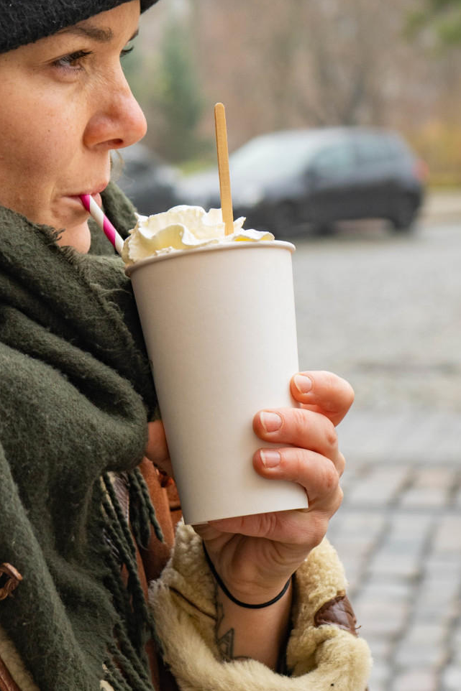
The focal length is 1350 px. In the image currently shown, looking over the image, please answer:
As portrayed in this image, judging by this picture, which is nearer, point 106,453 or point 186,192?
point 106,453

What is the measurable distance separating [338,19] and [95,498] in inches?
1193

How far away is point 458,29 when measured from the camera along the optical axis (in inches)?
1121

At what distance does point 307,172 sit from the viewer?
19340 mm

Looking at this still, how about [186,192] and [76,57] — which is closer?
[76,57]

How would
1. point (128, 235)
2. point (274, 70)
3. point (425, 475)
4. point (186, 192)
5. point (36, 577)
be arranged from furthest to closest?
point (274, 70)
point (186, 192)
point (425, 475)
point (128, 235)
point (36, 577)

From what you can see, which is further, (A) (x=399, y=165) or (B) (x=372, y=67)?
(B) (x=372, y=67)

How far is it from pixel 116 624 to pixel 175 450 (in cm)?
18

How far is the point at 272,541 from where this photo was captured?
4.67ft

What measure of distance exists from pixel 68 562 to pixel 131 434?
139mm

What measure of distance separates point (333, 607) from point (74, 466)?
0.47m

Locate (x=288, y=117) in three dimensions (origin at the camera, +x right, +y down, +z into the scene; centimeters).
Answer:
(128, -509, 3013)

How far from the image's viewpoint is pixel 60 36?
1312 mm

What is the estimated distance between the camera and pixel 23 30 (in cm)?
127

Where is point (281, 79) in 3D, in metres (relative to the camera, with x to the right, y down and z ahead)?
(1.12, -5.83, 29.51)

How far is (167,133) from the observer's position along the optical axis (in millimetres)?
33023

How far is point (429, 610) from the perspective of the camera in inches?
203

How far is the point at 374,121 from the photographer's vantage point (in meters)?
32.5

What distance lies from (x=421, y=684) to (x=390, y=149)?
16584 mm

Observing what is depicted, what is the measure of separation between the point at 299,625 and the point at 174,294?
444 millimetres

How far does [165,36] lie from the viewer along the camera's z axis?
3508cm

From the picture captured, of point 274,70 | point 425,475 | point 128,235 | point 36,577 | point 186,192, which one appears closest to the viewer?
point 36,577

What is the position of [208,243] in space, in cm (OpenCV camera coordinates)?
(-2, -10, 132)
